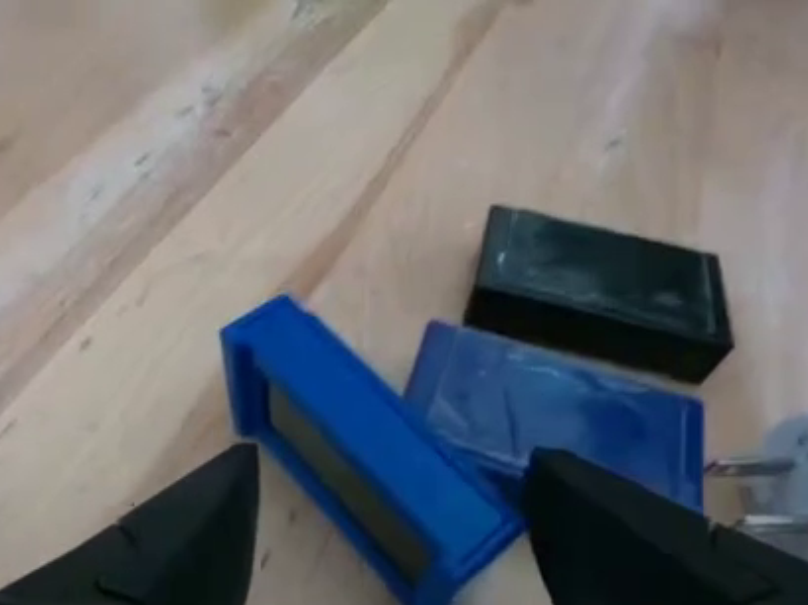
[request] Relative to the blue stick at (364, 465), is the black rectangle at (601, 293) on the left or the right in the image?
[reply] right
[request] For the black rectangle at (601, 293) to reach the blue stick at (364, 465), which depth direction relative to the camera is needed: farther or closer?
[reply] closer
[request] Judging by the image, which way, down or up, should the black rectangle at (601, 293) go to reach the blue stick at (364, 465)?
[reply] down
